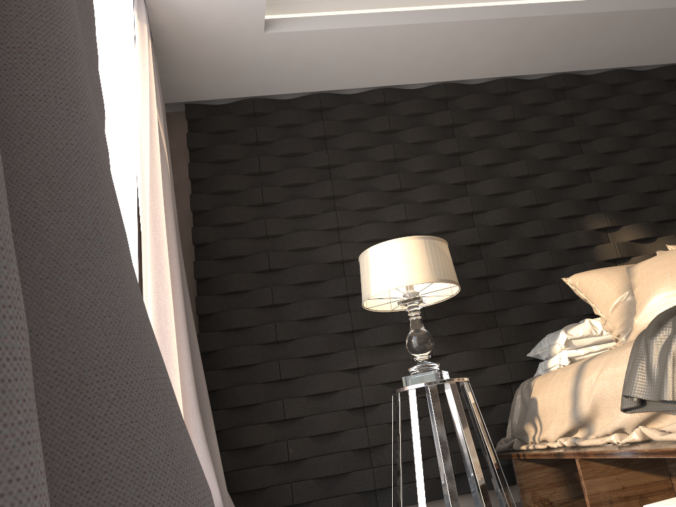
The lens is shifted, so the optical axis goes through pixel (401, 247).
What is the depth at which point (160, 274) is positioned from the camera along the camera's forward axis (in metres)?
2.31

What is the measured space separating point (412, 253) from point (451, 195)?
1.00 m

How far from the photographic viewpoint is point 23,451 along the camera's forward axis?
0.21 metres

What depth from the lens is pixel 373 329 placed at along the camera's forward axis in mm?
3122

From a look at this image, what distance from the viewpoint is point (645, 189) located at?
3.60 m

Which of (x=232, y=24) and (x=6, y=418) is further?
(x=232, y=24)

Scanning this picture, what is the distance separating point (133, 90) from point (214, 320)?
1.31 m

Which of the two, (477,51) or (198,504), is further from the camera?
(477,51)

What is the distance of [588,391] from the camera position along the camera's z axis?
2.10 meters

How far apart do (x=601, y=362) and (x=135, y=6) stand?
2.41 m

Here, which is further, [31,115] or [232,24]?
[232,24]

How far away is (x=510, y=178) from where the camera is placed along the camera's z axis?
11.6 feet

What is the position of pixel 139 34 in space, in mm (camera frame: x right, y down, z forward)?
(-1141, -928, 2529)

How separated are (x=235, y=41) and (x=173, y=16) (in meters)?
0.33

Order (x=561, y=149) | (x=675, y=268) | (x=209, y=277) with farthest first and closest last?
1. (x=561, y=149)
2. (x=209, y=277)
3. (x=675, y=268)

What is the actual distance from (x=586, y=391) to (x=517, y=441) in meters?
0.80

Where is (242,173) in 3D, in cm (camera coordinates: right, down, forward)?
(-92, -43, 336)

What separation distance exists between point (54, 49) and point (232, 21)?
2.75 meters

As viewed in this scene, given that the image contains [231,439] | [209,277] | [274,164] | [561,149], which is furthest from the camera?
[561,149]

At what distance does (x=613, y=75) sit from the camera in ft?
12.7

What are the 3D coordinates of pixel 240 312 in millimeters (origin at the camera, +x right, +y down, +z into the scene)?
(-850, 342, 3061)

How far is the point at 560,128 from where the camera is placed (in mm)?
3690

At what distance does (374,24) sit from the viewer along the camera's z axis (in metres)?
3.12
